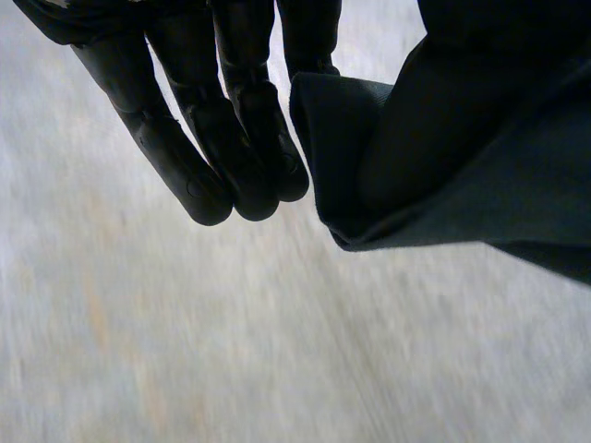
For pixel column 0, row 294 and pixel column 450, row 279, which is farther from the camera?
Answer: It would be pixel column 450, row 279.
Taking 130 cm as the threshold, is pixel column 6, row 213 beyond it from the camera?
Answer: no
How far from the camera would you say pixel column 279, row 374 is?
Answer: Its depth is about 57.0 cm.
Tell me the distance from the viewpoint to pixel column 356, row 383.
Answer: Estimated at 58.3 cm.
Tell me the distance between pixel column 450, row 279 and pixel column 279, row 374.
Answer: I'd say 35.5 cm.
